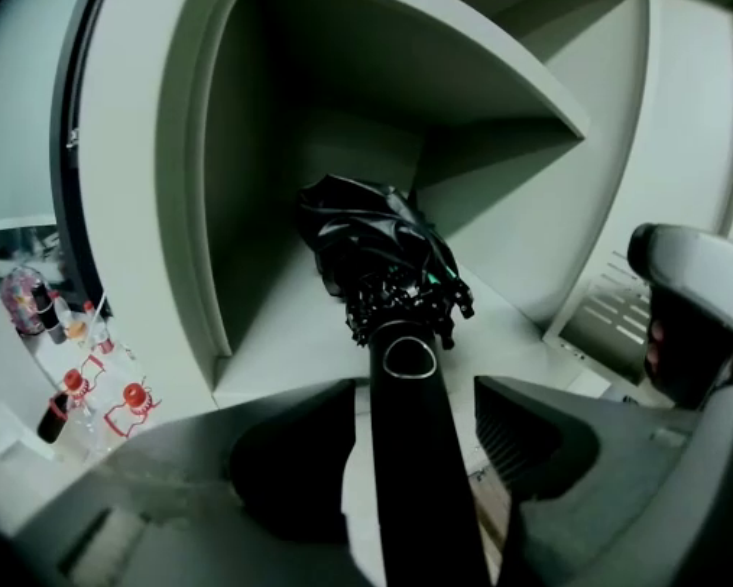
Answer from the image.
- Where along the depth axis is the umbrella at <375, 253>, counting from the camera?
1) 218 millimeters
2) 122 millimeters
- 2) 122 millimeters
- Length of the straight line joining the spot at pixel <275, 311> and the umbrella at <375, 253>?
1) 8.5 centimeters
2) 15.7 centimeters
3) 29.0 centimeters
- 1) 8.5 centimeters
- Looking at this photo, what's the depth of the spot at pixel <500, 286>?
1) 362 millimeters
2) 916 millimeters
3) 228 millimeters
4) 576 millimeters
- 3) 228 millimeters
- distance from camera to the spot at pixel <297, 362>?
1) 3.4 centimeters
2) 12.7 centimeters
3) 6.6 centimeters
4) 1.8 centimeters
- 2) 12.7 centimeters
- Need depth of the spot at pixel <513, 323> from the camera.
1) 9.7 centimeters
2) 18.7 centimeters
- 2) 18.7 centimeters
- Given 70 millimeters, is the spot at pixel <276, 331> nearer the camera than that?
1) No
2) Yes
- 1) No
